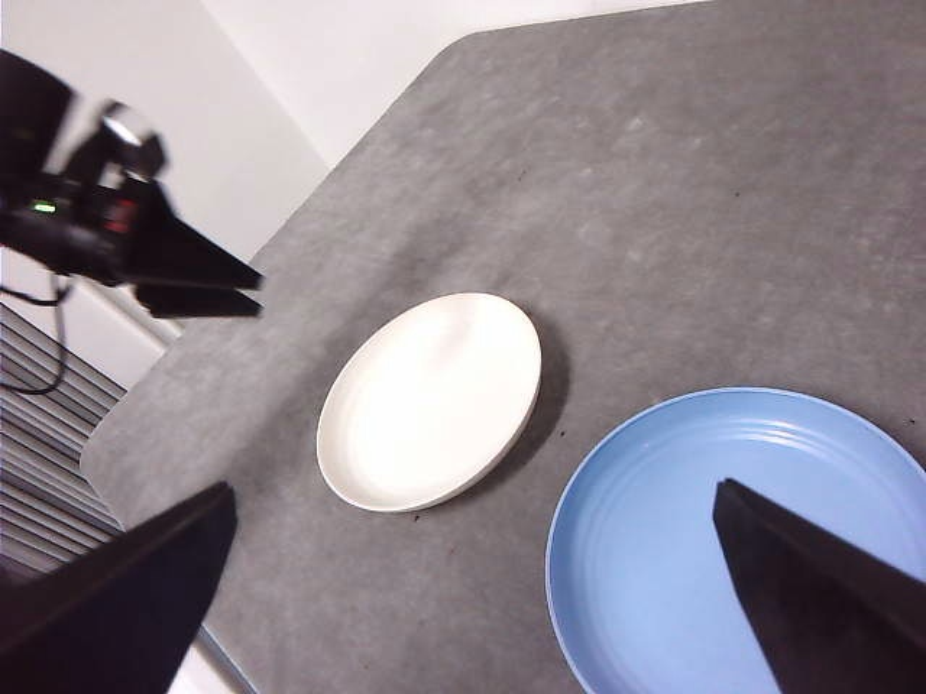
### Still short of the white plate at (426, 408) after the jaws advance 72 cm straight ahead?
no

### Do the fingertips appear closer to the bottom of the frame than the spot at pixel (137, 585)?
no

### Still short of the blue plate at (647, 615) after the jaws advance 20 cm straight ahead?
no

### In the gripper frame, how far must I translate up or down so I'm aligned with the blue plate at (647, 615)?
down: 18.9 cm

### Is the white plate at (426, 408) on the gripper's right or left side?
left

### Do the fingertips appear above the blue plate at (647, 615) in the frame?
yes

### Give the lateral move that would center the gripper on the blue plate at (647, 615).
right: 9.1 cm

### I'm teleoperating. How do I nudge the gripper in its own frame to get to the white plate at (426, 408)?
left: 3.9 cm / down: 16.3 cm / forward: 36.2 cm

